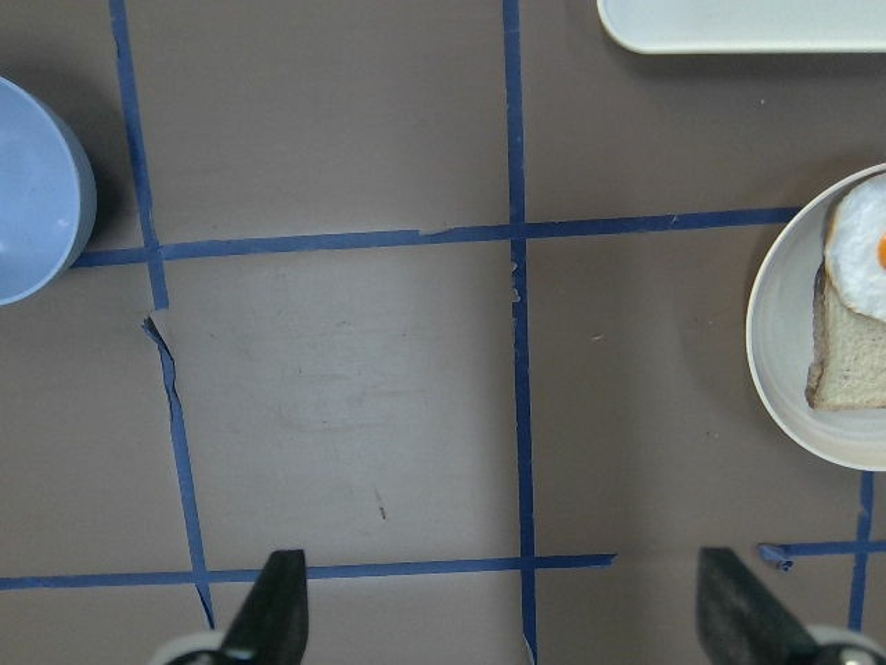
- the bread forward separation from fingertips along the gripper's axis: 25.8 cm.
- the fried egg forward separation from fingertips along the gripper's axis: 24.2 cm.
- the plate @ column 845, row 437 forward separation from fingertips along the gripper's axis: 27.2 cm.
- claw alignment to the fried egg: Right by 23.4 cm, up by 9.1 cm.
- the bread L-R distance from jaws: Right by 24.5 cm.
- the plate @ column 845, row 437 L/R of the fingertips: Right.
